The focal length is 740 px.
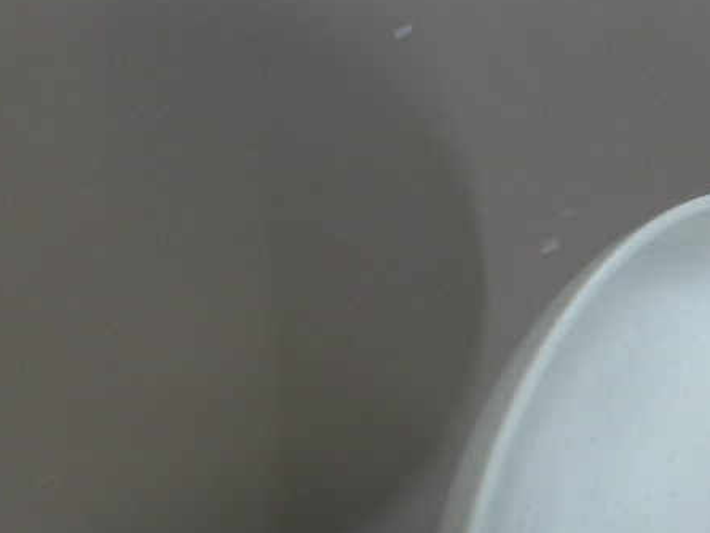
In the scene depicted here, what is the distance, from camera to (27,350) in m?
0.233

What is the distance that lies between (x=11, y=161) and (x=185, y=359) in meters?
0.084

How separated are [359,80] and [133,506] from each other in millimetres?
172

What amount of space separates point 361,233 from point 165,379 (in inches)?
3.56

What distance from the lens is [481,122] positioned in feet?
1.018

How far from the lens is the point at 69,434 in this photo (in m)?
0.240

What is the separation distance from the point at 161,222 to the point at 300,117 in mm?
63

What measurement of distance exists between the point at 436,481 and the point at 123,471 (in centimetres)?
12.4

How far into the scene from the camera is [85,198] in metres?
0.238

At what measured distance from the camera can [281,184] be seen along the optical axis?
26.9 centimetres

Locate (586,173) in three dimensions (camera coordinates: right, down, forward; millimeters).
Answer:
(106, -43, 338)

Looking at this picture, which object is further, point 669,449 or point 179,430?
point 179,430

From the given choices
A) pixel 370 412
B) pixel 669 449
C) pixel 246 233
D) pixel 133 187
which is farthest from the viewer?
pixel 370 412

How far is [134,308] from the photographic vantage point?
248 mm

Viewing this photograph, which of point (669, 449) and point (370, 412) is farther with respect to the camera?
point (370, 412)

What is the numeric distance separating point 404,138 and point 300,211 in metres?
0.053

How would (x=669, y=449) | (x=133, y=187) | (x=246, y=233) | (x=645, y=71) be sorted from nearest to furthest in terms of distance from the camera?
(x=669, y=449), (x=133, y=187), (x=246, y=233), (x=645, y=71)

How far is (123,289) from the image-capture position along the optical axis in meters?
0.246

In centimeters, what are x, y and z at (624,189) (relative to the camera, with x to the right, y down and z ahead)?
(12.8, -3.7, 34.9)

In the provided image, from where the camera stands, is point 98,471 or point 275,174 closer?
point 98,471

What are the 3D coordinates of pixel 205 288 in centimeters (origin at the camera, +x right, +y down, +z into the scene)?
(-5.2, 0.7, 25.9)

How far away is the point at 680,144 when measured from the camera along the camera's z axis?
369 millimetres

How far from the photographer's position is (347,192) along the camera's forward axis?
0.283 m
